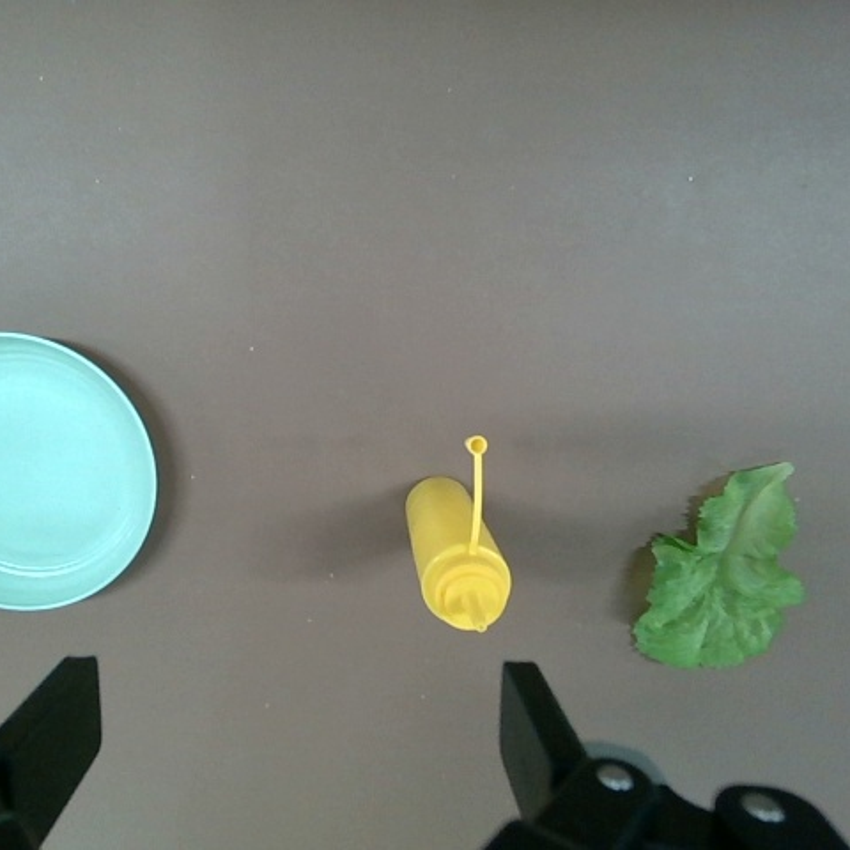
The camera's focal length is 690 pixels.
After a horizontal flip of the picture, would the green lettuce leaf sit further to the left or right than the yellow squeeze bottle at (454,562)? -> left
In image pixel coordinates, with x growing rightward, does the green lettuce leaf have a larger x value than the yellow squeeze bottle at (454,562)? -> yes
